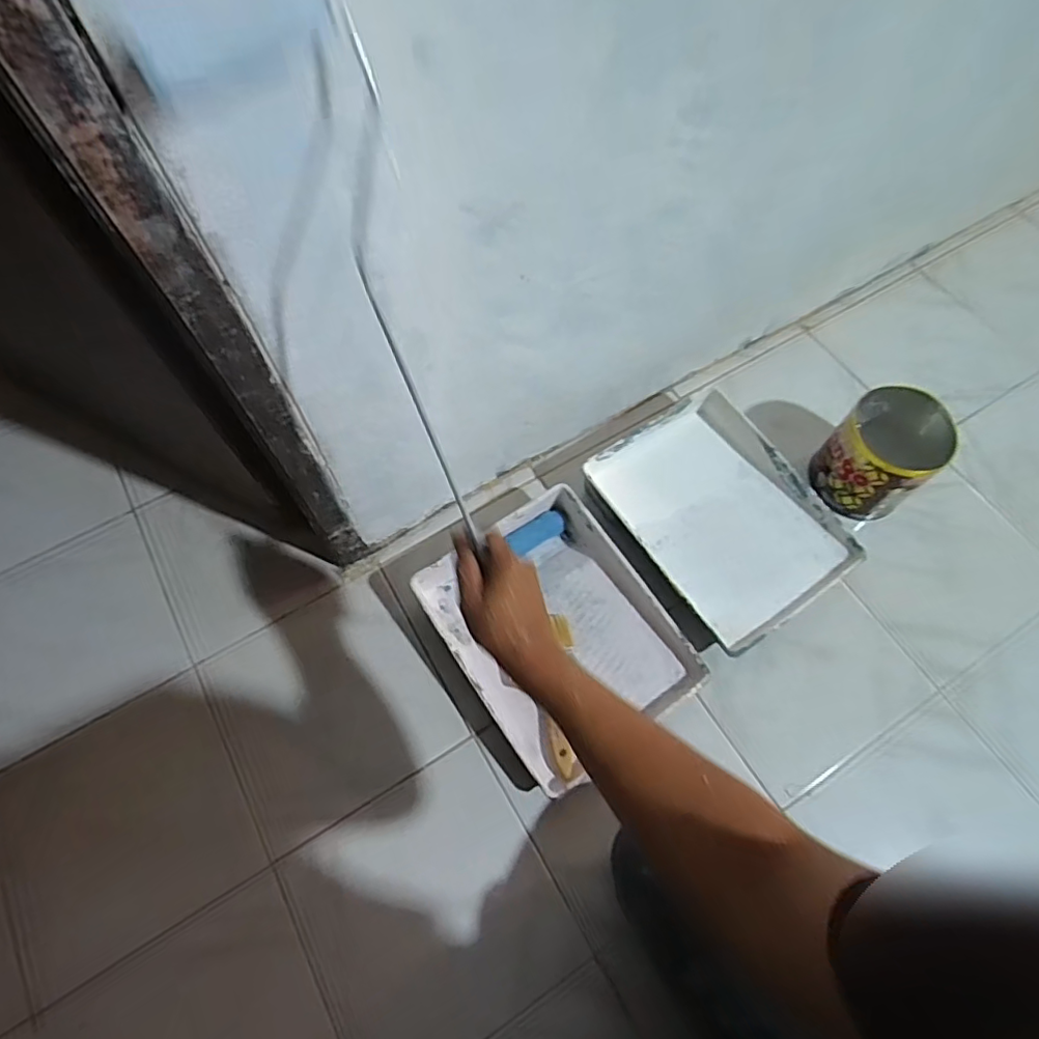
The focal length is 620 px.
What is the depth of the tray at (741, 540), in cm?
97.3
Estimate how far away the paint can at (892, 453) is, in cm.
97.4
